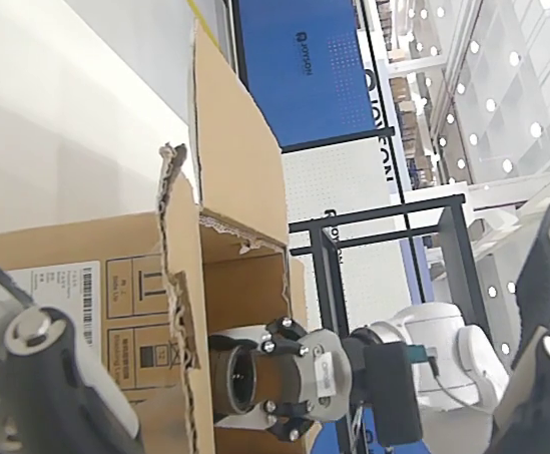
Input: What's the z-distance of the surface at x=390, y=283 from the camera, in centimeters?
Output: That's 329.6 cm.
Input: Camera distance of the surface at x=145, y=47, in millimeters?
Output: 2255 mm.
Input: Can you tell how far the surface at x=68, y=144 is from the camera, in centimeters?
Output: The camera is 44.3 cm from the surface at x=68, y=144.
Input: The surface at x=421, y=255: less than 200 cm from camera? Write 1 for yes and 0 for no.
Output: 0
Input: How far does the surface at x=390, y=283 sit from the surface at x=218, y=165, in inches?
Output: I'd say 123.1 in.
